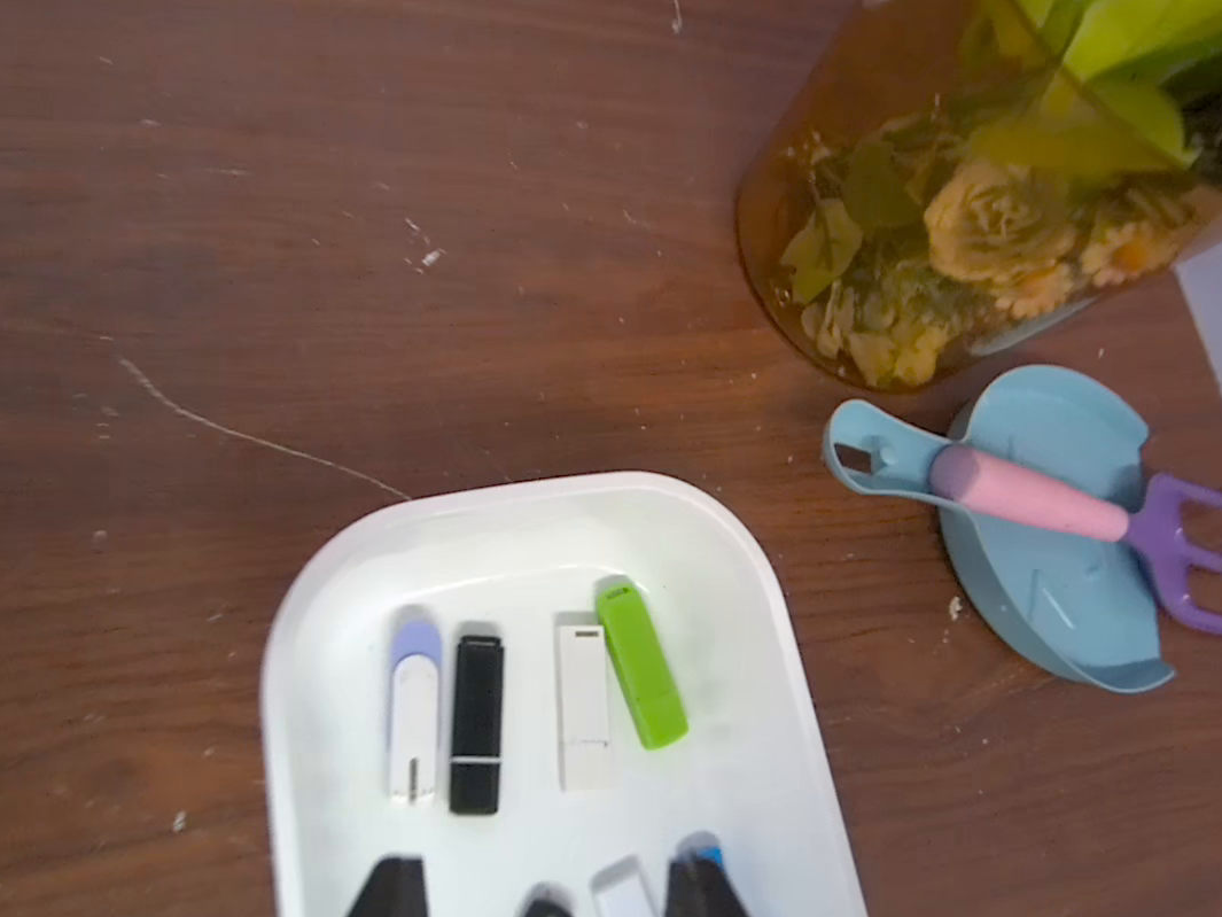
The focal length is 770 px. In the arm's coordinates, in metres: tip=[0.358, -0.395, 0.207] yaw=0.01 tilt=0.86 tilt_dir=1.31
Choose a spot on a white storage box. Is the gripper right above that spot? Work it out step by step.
White storage box: at (289, 665)
Going straight down, the gripper lands at: (389, 774)
Error right in the picture ≈ -0.035 m
Error up in the picture ≈ 0.029 m
Picture right, in the arm's axes = (cos(yaw), sin(yaw)) = (cos(0.01), sin(0.01)) = (1.000, 0.010)
Picture up, in the arm's axes = (-sin(yaw), cos(yaw)) = (-0.010, 1.000)
Move = error right × picture right + error up × picture up = -0.035 × (1.000, 0.010) + 0.029 × (-0.010, 1.000) = (-0.035, 0.029) m
Goal = tip + move = (0.358, -0.395) + (-0.035, 0.029) = (0.323, -0.366) m
Length of the move = √((-0.035)² + 0.029²) = 0.045 m
Lined up (within 0.02 m)? 0.045 ≥ 0.02, so no
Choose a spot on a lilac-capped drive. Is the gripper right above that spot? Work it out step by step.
Lilac-capped drive: at (413, 713)
Going straight down, the gripper lands at: (389, 774)
Error right in the picture ≈ 0.007 m
Error up in the picture ≈ 0.018 m
Picture right, in the arm's axes = (cos(yaw), sin(yaw)) = (cos(0.01), sin(0.01)) = (1.000, 0.010)
Picture up, in the arm's axes = (-sin(yaw), cos(yaw)) = (-0.010, 1.000)
Move = error right × picture right + error up × picture up = 0.007 × (1.000, 0.010) + 0.018 × (-0.010, 1.000) = (0.007, 0.018) m
Goal = tip + move = (0.358, -0.395) + (0.007, 0.018) = (0.365, -0.377) m
Length of the move = √(0.007² + 0.018²) = 0.019 m
Lined up (within 0.02 m)? 0.019 < 0.02, so yes
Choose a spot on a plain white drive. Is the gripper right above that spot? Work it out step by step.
Plain white drive: at (582, 701)
Going straight down, the gripper lands at: (389, 774)
Error right in the picture ≈ 0.068 m
Error up in the picture ≈ 0.022 m
Picture right, in the arm's axes = (cos(yaw), sin(yaw)) = (cos(0.01), sin(0.01)) = (1.000, 0.010)
Picture up, in the arm's axes = (-sin(yaw), cos(yaw)) = (-0.010, 1.000)
Move = error right × picture right + error up × picture up = 0.068 × (1.000, 0.010) + 0.022 × (-0.010, 1.000) = (0.068, 0.023) m
Goal = tip + move = (0.358, -0.395) + (0.068, 0.023) = (0.426, -0.372) m
Length of the move = √(0.068² + 0.023²) = 0.072 m
Lined up (within 0.02 m)? 0.072 ≥ 0.02, so no
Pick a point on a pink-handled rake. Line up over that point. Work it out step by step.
Pink-handled rake: at (1033, 498)
Going straight down, the gripper lands at: (389, 774)
Error right in the picture ≈ 0.273 m
Error up in the picture ≈ 0.101 m
Picture right, in the arm's axes = (cos(yaw), sin(yaw)) = (cos(0.01), sin(0.01)) = (1.000, 0.010)
Picture up, in the arm's axes = (-sin(yaw), cos(yaw)) = (-0.010, 1.000)
Move = error right × picture right + error up × picture up = 0.273 × (1.000, 0.010) + 0.101 × (-0.010, 1.000) = (0.272, 0.104) m
Goal = tip + move = (0.358, -0.395) + (0.272, 0.104) = (0.630, -0.291) m
Length of the move = √(0.272² + 0.104²) = 0.291 m
Already lined up (within 0.02 m)? 0.291 ≥ 0.02, so no
